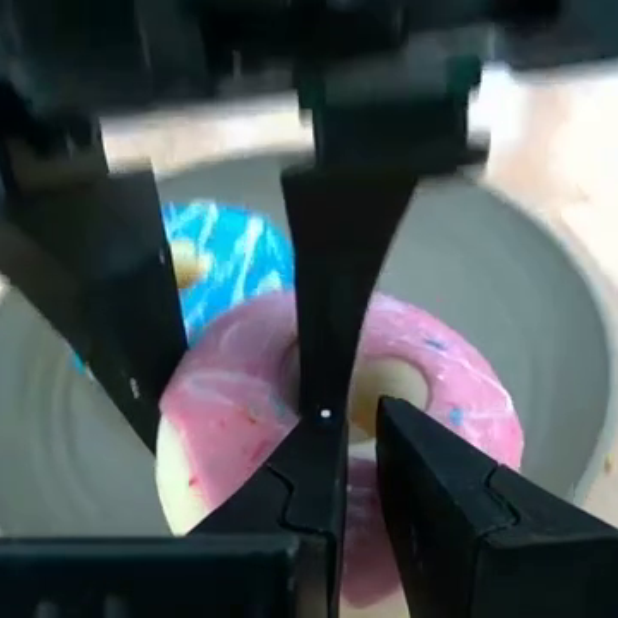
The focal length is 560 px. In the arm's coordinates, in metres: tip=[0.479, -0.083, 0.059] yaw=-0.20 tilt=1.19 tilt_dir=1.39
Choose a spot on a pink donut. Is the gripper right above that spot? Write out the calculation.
Pink donut: pixel (436, 378)
Where the gripper would land: (355, 554)
Error right in the image ≈ 0.020 m
Error up in the image ≈ 0.013 m
Image right, in the arm's axes = (cos(yaw), sin(yaw)) = (cos(-0.20), sin(-0.20)) = (0.980, -0.199)
Image up, in the arm's axes = (-sin(yaw), cos(yaw)) = (0.199, 0.980)
Move = error right × image right + error up × image up = 0.020 × (0.980, -0.199) + 0.013 × (0.199, 0.980) = (0.022, 0.009) m
Goal = tip + move = (0.479, -0.083) + (0.022, 0.009) = (0.501, -0.074) m
Length of the move = √(0.022² + 0.009²) = 0.024 m
Lined up (within 0.02 m)? 0.024 ≥ 0.02, so no
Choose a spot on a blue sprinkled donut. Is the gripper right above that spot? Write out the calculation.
Blue sprinkled donut: pixel (222, 258)
Where the gripper would land: (355, 554)
Error right in the image ≈ -0.040 m
Error up in the image ≈ 0.090 m
Image right, in the arm's axes = (cos(yaw), sin(yaw)) = (cos(-0.20), sin(-0.20)) = (0.980, -0.199)
Image up, in the arm's axes = (-sin(yaw), cos(yaw)) = (0.199, 0.980)
Move = error right × image right + error up × image up = -0.040 × (0.980, -0.199) + 0.090 × (0.199, 0.980) = (-0.021, 0.096) m
Goal = tip + move = (0.479, -0.083) + (-0.021, 0.096) = (0.458, 0.013) m
Length of the move = √((-0.021)² + 0.096²) = 0.098 m
Lined up (within 0.02 m)? 0.098 ≥ 0.02, so no
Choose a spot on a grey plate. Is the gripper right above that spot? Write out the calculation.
Grey plate: pixel (539, 292)
Where the gripper would land: (355, 554)
Error right in the image ≈ 0.071 m
Error up in the image ≈ 0.080 m
Image right, in the arm's axes = (cos(yaw), sin(yaw)) = (cos(-0.20), sin(-0.20)) = (0.980, -0.199)
Image up, in the arm's axes = (-sin(yaw), cos(yaw)) = (0.199, 0.980)
Move = error right × image right + error up × image up = 0.071 × (0.980, -0.199) + 0.080 × (0.199, 0.980) = (0.085, 0.064) m
Goal = tip + move = (0.479, -0.083) + (0.085, 0.064) = (0.564, -0.019) m
Length of the move = √(0.085² + 0.064²) = 0.106 m
Lined up (within 0.02 m)? 0.106 ≥ 0.02, so no
